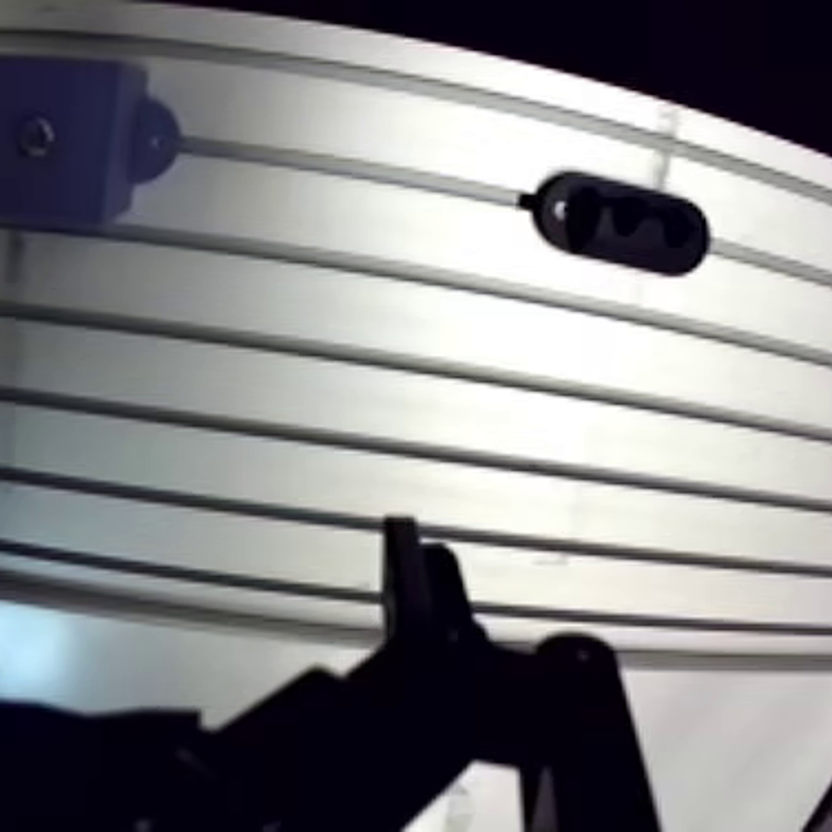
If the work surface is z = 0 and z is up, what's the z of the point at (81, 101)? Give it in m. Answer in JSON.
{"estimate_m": 0.071}
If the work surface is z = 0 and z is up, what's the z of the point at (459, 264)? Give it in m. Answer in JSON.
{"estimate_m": 0.000}
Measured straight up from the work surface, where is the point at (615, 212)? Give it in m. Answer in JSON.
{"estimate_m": 0.027}
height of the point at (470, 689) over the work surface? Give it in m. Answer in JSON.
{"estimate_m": 0.352}
